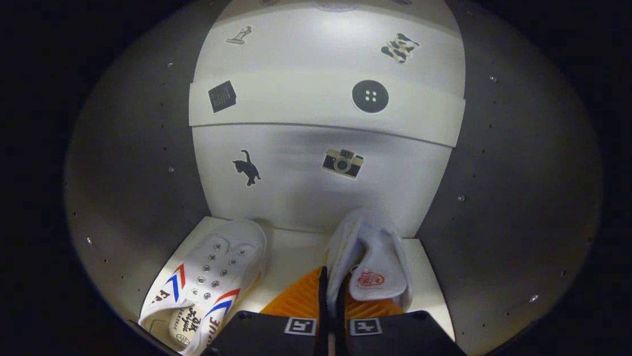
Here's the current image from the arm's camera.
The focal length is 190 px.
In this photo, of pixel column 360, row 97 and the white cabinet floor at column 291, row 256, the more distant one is the white cabinet floor at column 291, row 256.
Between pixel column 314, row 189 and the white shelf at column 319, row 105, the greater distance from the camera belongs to pixel column 314, row 189.
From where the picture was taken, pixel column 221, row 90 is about 18 cm away.
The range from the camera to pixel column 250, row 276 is 14 cm.
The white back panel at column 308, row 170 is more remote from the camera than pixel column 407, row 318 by 16 cm.
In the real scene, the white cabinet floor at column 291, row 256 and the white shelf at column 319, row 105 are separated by 19 cm, point to point.
